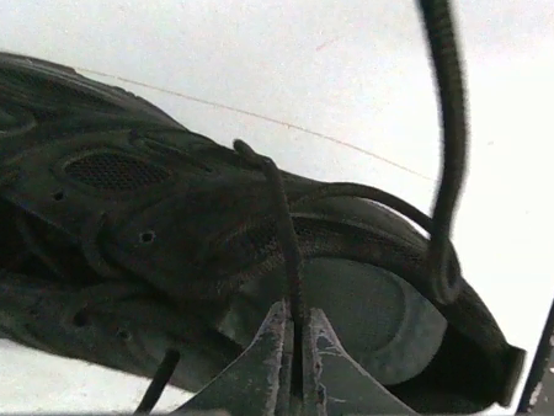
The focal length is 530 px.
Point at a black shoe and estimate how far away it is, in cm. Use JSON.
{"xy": [9, 204], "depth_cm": 15.1}
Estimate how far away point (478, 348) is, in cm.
16.9
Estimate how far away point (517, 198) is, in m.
0.290
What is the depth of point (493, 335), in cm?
16.7
